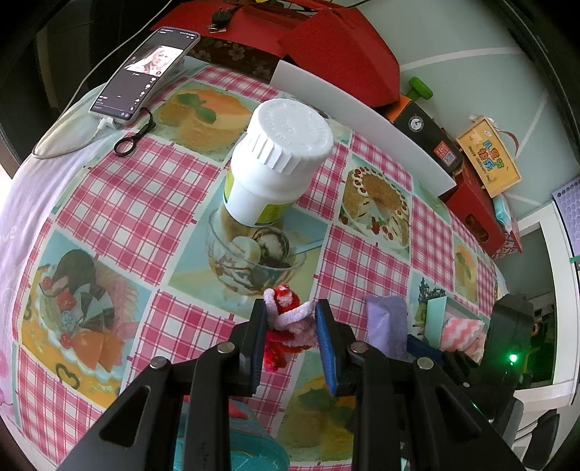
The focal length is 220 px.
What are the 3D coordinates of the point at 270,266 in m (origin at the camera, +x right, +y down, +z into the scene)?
(-0.015, 0.015, 0.188)

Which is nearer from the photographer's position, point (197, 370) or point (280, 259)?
point (197, 370)

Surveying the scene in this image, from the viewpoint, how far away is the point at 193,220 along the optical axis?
0.571ft

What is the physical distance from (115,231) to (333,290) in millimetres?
199

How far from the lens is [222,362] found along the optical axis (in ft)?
0.23

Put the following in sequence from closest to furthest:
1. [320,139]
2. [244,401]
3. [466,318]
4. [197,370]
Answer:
[197,370] < [320,139] < [244,401] < [466,318]

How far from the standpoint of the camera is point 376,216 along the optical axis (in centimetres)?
25.5

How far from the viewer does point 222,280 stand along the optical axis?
169mm

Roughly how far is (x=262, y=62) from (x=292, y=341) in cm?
52.4

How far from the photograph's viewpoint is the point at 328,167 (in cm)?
24.9

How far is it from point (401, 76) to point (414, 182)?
39.2cm

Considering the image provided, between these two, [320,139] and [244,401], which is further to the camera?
[244,401]

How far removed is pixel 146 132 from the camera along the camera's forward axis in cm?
17.4

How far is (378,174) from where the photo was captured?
282 millimetres

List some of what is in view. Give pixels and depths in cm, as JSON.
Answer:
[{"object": "fuzzy red-and-white toy", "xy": [286, 326], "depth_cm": 11.5}]

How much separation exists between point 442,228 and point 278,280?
306 mm

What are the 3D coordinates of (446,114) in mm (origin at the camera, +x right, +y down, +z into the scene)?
(470, -402, 446)

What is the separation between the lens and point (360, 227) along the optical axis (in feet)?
0.78
